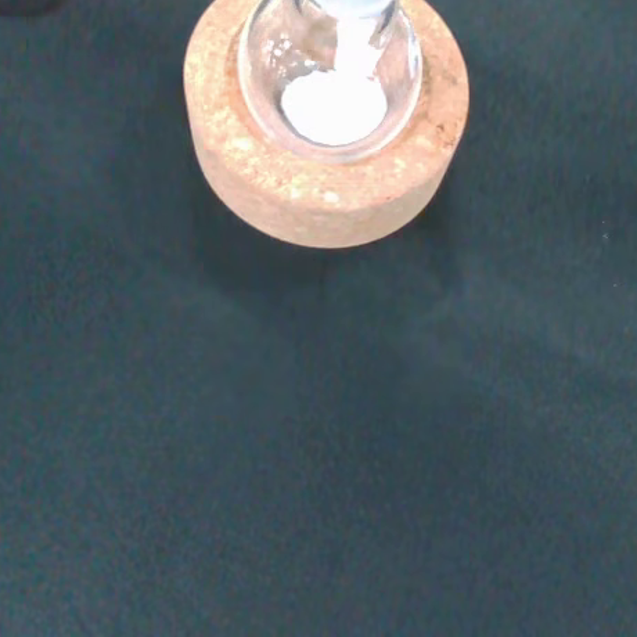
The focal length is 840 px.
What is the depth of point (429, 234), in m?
0.257
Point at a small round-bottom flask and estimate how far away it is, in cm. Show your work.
Pixel: (330, 54)
Edges: (238, 67), (421, 67)
Size in pixels = 421 - 238 = 183 px
Physical size ~ 5.0 cm
Distance from the camera = focal length * physical size / size in pixels = 840 * 5.0 / 183 = 23.0 cm
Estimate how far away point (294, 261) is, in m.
0.247
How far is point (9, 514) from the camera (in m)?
0.213
